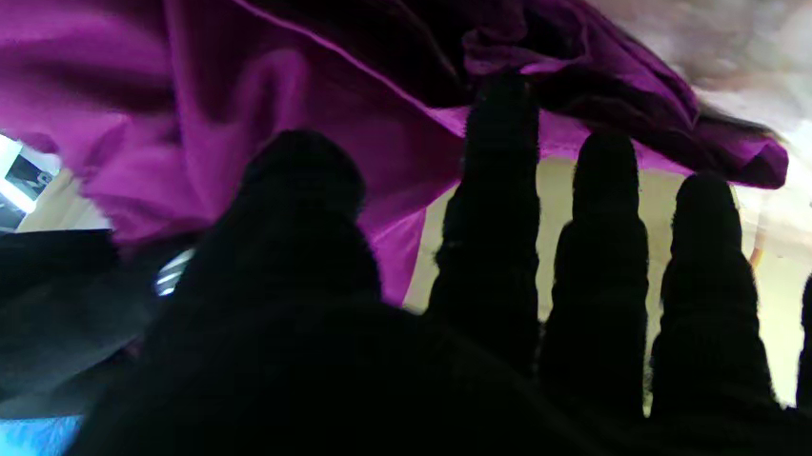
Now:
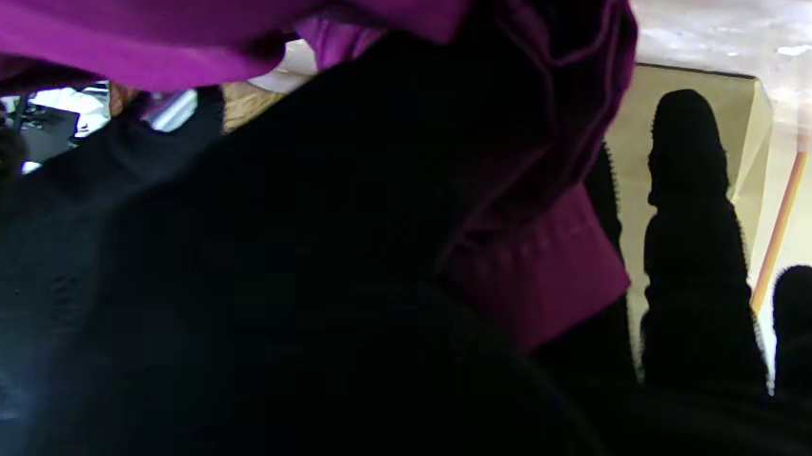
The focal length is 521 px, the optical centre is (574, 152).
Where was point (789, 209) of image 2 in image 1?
hidden
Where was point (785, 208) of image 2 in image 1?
hidden
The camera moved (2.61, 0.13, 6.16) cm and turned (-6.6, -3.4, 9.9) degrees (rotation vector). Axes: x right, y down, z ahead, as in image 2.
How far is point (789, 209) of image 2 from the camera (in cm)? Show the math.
Same point in image 1: hidden, so can't triangulate
Estimated depth ≈ 62.6 cm
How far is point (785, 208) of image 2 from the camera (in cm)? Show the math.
Same point in image 1: hidden, so can't triangulate
Estimated depth ≈ 62.8 cm
